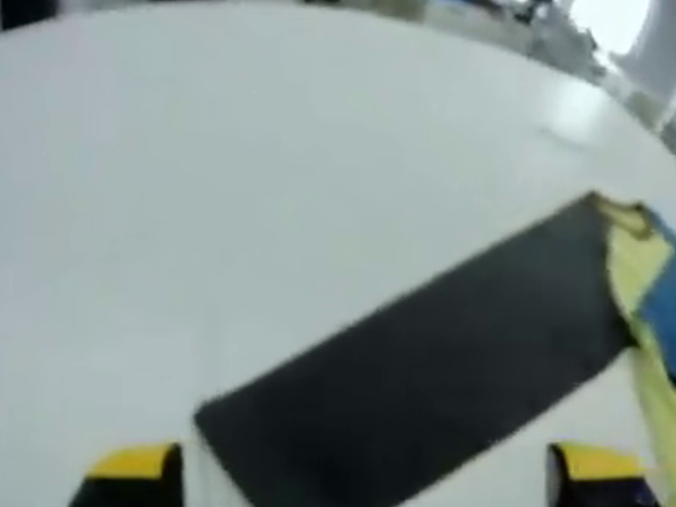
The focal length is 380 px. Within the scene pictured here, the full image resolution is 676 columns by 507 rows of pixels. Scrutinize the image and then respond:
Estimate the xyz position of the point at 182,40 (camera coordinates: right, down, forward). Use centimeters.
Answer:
(-25.9, -35.5, 52.5)

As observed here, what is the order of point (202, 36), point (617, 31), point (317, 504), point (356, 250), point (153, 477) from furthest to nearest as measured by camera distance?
point (617, 31) → point (202, 36) → point (356, 250) → point (317, 504) → point (153, 477)

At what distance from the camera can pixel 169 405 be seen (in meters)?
0.165

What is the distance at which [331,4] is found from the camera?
157.60 inches

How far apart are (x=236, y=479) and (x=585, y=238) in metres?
0.371

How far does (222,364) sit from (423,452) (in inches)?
4.44

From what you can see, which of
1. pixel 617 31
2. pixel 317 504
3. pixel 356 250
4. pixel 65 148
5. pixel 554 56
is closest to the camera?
pixel 317 504

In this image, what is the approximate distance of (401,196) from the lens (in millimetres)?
313

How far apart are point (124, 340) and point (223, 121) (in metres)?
0.243

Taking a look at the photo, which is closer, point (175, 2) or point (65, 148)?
point (65, 148)

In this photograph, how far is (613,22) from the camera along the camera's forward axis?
3312mm

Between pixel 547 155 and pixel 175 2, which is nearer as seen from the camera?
pixel 547 155

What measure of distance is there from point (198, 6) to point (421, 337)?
2.938 ft

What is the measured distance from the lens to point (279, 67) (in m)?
0.473

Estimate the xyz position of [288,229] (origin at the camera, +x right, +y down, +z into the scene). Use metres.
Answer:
(-0.034, -0.017, 0.263)

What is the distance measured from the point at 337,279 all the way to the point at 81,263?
0.171 metres

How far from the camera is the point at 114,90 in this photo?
0.379m

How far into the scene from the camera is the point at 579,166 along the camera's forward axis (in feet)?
1.540

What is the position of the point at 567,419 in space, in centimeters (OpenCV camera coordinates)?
(14.4, 10.3, 19.3)

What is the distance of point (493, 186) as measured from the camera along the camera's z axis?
14.20 inches

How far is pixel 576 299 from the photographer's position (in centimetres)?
26.8

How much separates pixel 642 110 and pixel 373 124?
3938 millimetres

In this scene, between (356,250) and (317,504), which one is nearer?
(317,504)
